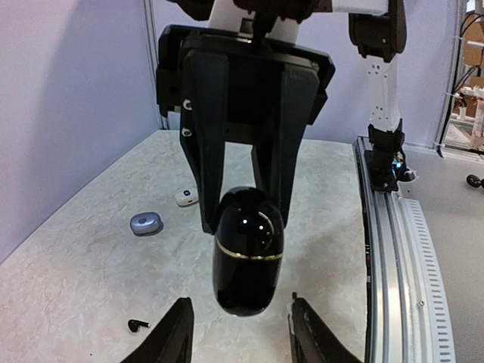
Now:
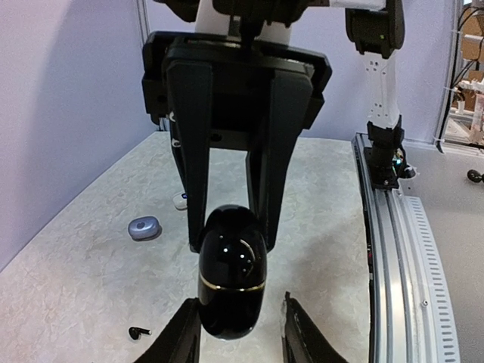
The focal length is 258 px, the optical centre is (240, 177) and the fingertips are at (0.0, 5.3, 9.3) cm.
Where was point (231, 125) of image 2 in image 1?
[237, 119]
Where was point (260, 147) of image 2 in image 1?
[269, 138]
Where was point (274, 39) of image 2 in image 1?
[282, 38]
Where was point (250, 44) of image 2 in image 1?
[261, 41]
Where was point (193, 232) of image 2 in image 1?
[209, 209]
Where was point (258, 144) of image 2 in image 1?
[266, 136]
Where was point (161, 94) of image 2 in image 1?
[174, 85]
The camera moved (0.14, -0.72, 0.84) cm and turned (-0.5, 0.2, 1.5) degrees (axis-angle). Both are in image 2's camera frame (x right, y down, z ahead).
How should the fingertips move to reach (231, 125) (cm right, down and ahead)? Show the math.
In image 1: (237, 119)
Lens distortion: small
Corrected for the turn = (237, 119) rotated by (0.5, -0.2, -1.5) degrees = (235, 117)
Shift in y = 117 - 125 = -8 px, too small to triangulate
Depth by eye ~ 14.9 cm
Right of the camera = (x - centre x) * depth / focal length = (231 - 240) * 14.9 / 258 = -0.5 cm
Down from the camera = (y - centre y) * depth / focal length = (125 - 177) * 14.9 / 258 = -3.0 cm
From the fingertips = (right, down, depth) - fingertips = (-0.5, -3.0, 14.9) - (0.0, 5.3, 9.3) = (-0.5, -8.3, 5.6) cm
Between the fingers? no
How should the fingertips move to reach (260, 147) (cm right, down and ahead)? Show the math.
In image 1: (269, 138)
Lens distortion: too large to triangulate
Depth by eye ~ 13.9 cm
Right of the camera = (x - centre x) * depth / focal length = (260 - 240) * 13.9 / 258 = 1.1 cm
Down from the camera = (y - centre y) * depth / focal length = (147 - 177) * 13.9 / 258 = -1.6 cm
From the fingertips = (right, down, depth) - fingertips = (1.1, -1.6, 13.9) - (0.0, 5.3, 9.3) = (1.1, -6.9, 4.6) cm
Between the fingers? no
